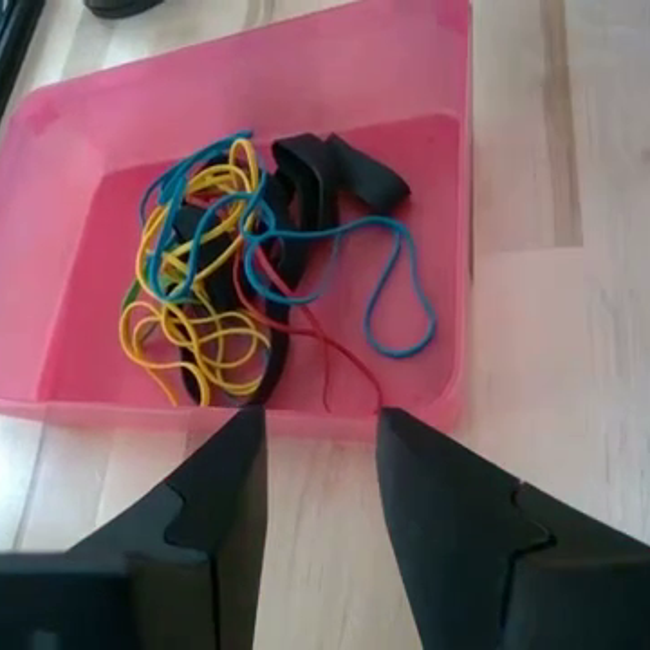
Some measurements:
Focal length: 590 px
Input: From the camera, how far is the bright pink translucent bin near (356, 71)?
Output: 280 mm.
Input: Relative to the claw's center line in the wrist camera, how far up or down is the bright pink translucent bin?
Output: 77 mm up.
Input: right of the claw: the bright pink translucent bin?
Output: Yes.
